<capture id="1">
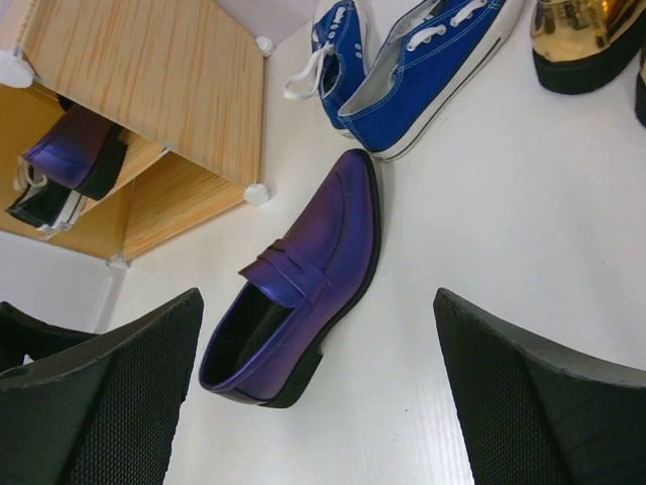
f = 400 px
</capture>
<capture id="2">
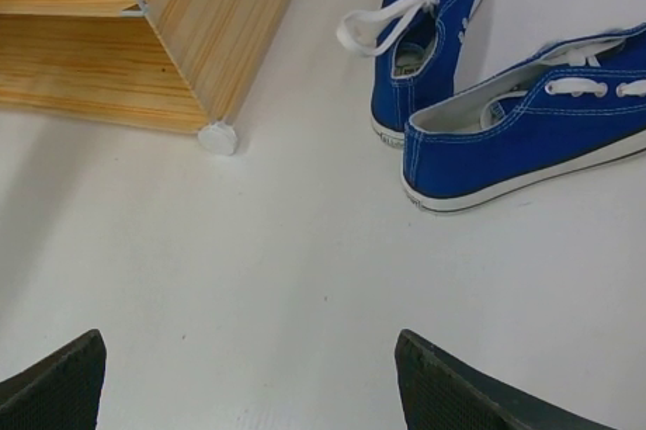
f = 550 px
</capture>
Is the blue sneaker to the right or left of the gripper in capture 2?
right
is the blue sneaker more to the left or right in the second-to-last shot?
right
